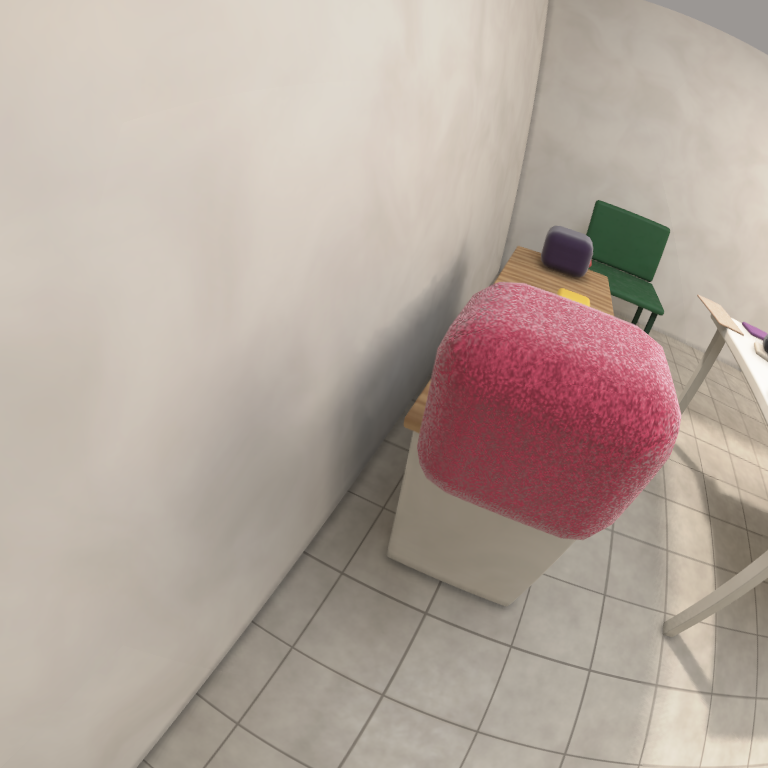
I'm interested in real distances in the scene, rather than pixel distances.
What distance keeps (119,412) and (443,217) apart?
121.6 cm

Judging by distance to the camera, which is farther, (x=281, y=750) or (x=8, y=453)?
(x=281, y=750)

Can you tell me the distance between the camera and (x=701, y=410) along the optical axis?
198.6cm

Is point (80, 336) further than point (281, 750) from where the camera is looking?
No

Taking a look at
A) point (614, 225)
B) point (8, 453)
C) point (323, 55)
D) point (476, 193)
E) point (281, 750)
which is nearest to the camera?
point (8, 453)

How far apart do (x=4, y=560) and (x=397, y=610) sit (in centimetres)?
106.2

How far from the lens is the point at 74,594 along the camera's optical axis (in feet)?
1.203

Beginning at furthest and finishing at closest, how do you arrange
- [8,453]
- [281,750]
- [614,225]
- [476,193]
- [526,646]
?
1. [614,225]
2. [476,193]
3. [526,646]
4. [281,750]
5. [8,453]

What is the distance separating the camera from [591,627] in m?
1.002

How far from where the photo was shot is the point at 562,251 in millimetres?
1443

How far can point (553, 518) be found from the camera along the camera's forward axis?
1.616ft

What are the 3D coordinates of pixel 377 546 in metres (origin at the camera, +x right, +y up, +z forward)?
(-0.022, -0.553, 1.236)

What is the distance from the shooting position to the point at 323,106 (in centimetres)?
51.3

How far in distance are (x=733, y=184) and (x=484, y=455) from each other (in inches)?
130.40

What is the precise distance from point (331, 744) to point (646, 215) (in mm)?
3593

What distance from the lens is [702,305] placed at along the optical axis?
2.459m

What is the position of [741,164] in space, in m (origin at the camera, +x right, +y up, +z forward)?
(2.727, 1.674, 1.687)

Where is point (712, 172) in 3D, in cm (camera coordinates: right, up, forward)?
(250.8, 161.5, 186.9)

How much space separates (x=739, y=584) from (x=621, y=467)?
0.963 metres

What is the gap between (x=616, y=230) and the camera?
2.246 m

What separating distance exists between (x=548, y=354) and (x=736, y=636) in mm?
1709

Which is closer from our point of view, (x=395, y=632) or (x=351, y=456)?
(x=395, y=632)

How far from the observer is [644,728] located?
680mm
